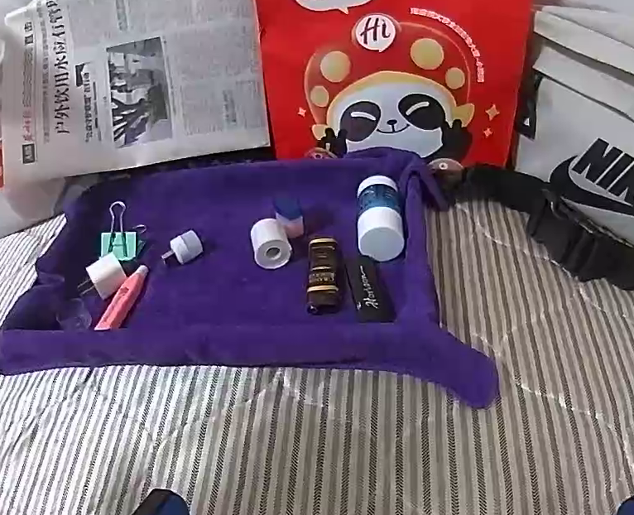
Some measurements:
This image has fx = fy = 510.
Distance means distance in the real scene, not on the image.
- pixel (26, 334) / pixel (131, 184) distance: 19.7 cm
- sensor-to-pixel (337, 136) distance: 46.9 cm
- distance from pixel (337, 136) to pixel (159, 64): 18.8 cm
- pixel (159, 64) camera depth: 45.2 cm
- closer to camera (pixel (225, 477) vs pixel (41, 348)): pixel (225, 477)
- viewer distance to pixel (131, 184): 49.8 cm
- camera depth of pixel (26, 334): 35.5 cm
